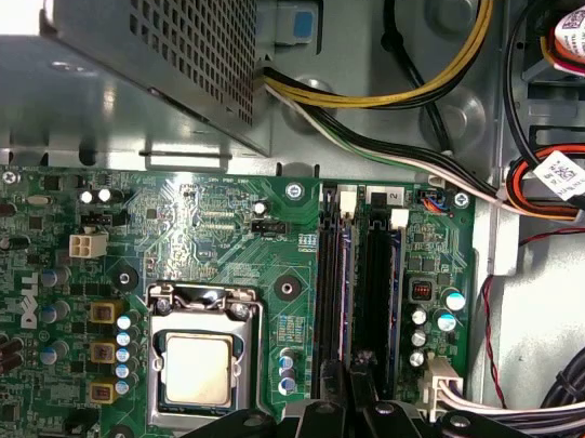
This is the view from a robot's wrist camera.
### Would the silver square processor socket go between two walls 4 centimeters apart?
Yes.

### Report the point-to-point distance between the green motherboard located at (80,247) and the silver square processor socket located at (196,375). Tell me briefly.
It's about 7.6 centimeters.

